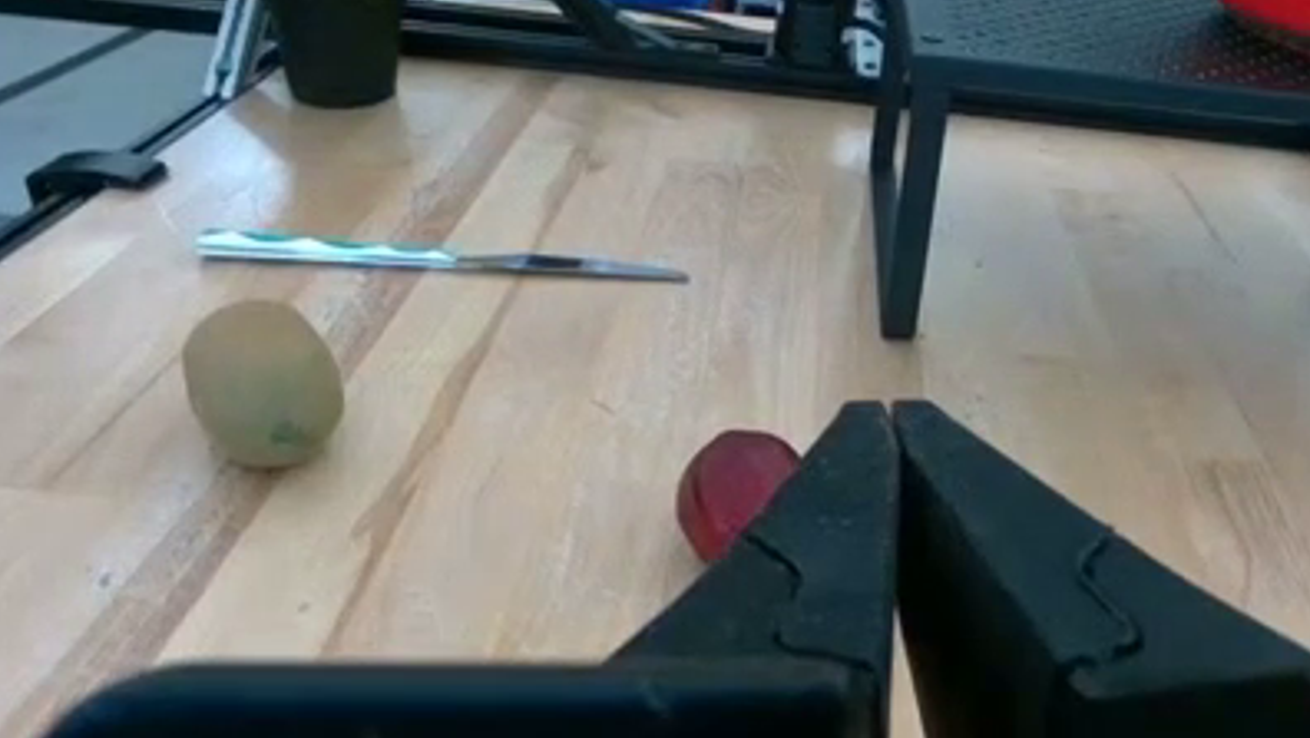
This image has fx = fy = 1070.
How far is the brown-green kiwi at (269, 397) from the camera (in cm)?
38.0
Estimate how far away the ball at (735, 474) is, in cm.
34.0
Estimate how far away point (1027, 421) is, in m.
0.448
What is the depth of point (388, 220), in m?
0.548
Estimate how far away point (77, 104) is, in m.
2.664
